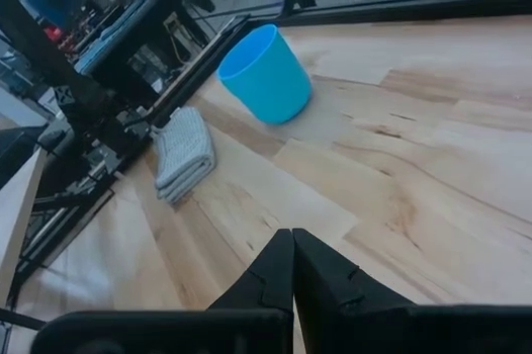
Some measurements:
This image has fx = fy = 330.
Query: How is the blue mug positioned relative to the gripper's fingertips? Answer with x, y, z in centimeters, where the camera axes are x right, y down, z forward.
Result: (-0.6, -13.6, 24.6)
